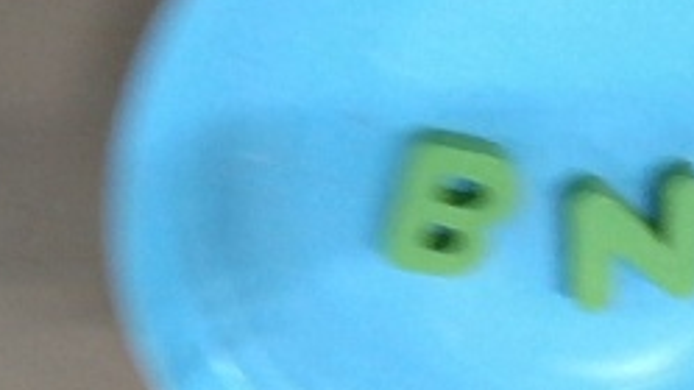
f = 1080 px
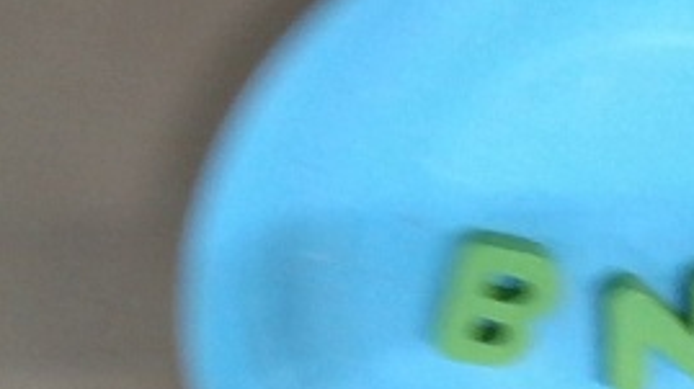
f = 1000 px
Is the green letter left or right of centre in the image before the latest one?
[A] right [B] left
[A] right
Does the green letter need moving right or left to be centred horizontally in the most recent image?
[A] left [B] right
[A] left
